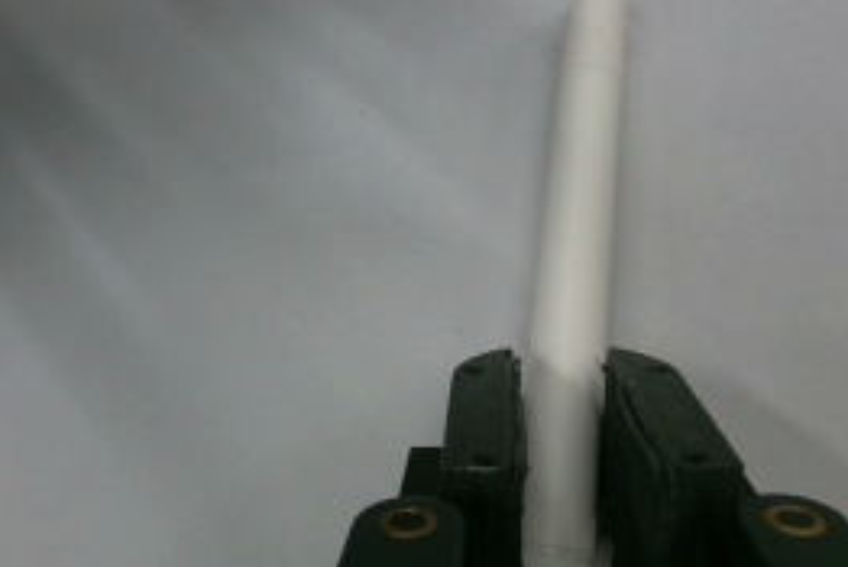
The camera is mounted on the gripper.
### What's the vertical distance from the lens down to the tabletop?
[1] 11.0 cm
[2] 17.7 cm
1

